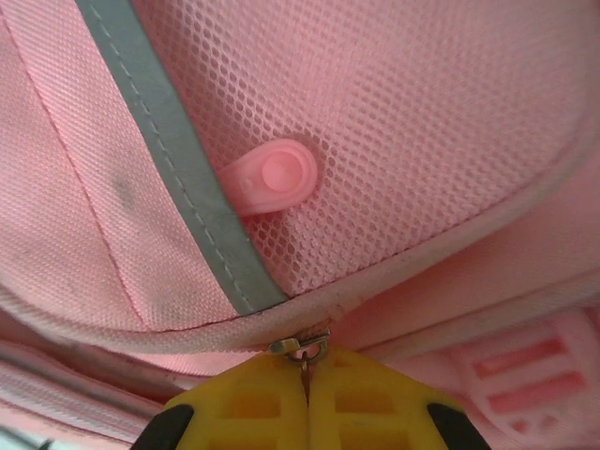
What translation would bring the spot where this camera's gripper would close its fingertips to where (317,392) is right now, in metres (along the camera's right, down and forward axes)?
(0.001, -0.005, -0.026)

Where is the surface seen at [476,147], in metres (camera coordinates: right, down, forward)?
(0.037, -0.017, 0.076)

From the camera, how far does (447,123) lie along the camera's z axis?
76 mm

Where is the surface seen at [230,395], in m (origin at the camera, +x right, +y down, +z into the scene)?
(-0.013, 0.031, 0.068)

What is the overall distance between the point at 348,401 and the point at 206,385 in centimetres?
2.7

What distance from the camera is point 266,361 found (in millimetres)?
80

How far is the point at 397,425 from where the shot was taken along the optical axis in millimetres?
58

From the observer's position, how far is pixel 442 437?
5.4 centimetres

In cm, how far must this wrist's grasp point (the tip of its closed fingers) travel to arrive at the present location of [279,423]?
3.4

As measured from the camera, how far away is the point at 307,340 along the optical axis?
0.082 m

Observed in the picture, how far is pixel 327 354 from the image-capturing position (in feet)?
0.270

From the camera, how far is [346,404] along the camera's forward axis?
0.225 ft

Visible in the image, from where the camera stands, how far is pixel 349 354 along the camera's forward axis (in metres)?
0.082

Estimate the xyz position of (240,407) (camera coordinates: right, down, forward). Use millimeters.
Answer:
(-11, 34, 69)

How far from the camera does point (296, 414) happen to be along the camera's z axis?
0.061 meters

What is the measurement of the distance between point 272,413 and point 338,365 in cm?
1.8

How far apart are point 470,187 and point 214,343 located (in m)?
0.064

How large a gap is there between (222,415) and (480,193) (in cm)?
6.5
